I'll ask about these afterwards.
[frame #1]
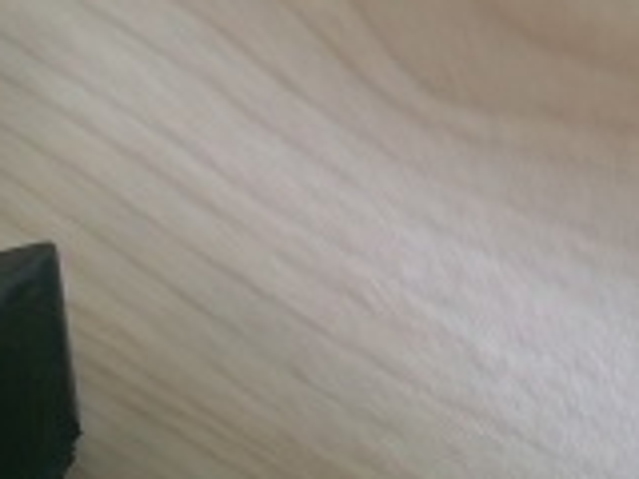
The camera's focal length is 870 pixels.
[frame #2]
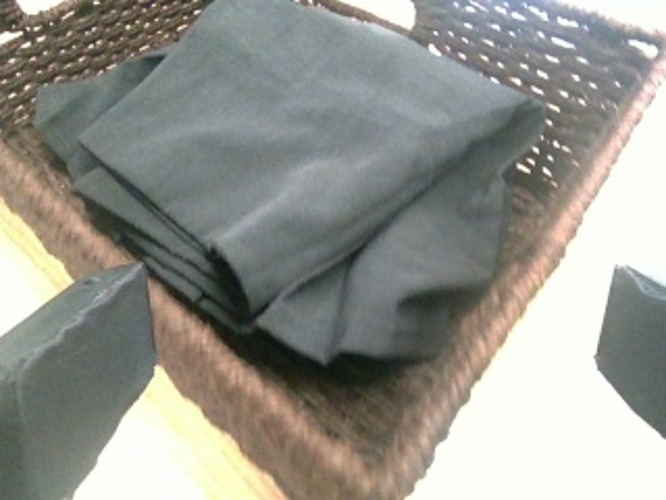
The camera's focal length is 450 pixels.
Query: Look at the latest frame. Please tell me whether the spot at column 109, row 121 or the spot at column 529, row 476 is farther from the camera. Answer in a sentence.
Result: Comparing the spot at column 529, row 476 and the spot at column 109, row 121, the more distant object is the spot at column 109, row 121.
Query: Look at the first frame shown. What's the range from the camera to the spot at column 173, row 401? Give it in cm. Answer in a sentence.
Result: From where the picture was taken, the spot at column 173, row 401 is about 10.9 cm away.
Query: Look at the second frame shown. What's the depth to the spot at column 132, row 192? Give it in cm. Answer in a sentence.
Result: The distance between the lens and the spot at column 132, row 192 is 26.5 cm.
